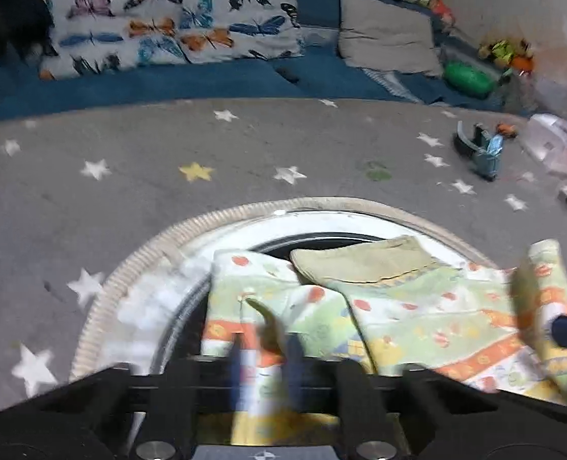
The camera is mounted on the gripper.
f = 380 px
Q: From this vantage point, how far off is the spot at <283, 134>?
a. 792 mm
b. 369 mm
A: b
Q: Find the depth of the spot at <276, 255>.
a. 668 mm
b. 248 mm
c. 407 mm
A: b
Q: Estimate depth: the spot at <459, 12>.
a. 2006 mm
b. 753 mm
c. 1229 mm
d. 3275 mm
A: a
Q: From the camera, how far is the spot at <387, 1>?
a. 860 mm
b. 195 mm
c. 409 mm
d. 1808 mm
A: d
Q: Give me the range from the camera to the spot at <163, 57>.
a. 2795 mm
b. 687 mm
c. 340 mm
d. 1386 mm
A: d
